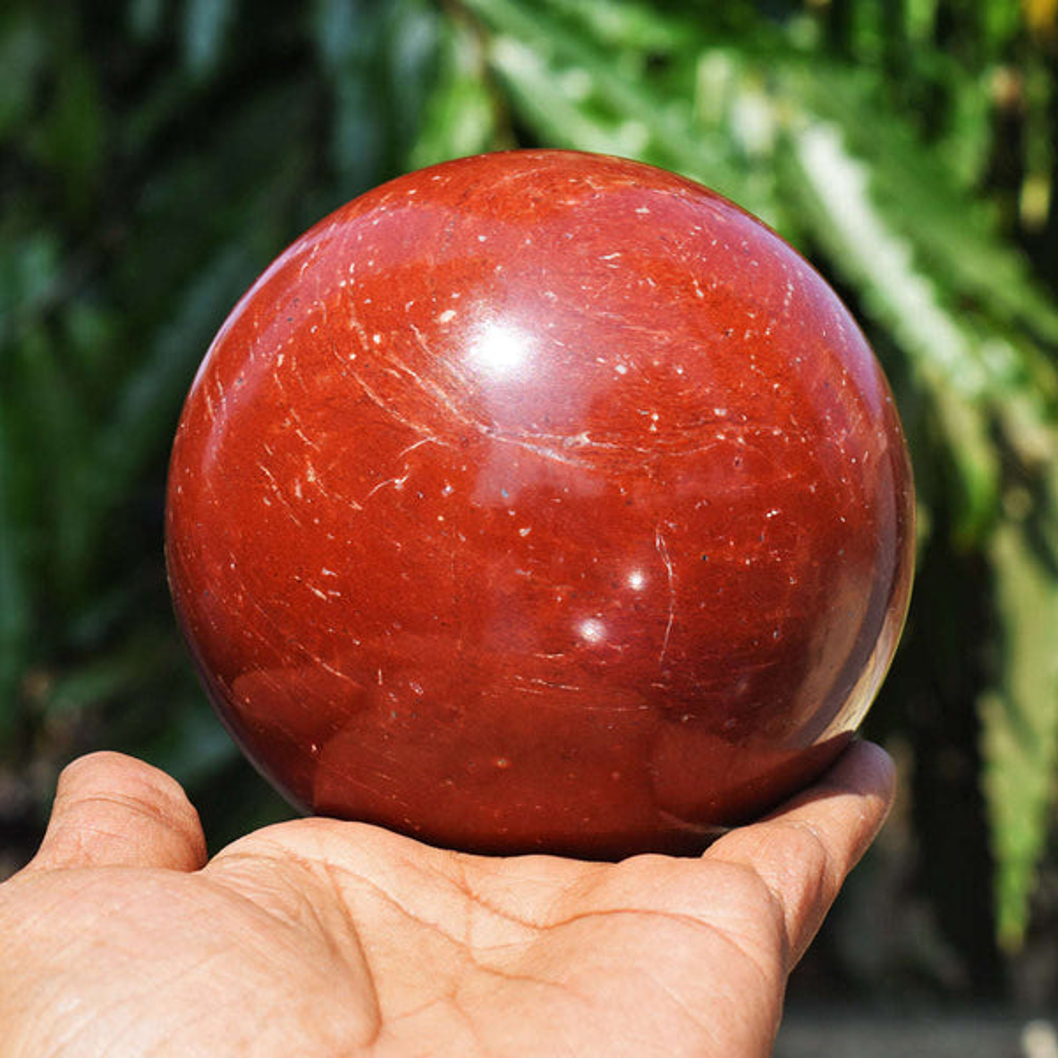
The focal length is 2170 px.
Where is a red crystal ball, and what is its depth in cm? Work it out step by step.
Pixel: (538, 512)
Endpoints: (173, 485), (908, 538)
Apparent size = √((908 − 173)² + (538 − 485)²) = 737 px
Actual size ≈ 10.4 cm
Distance = focal length × actual size / apparent size = 2170 × 10.4 / 737 = 30.6 cm
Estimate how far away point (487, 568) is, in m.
0.298
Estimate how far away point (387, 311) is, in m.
0.306
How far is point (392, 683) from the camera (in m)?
0.306
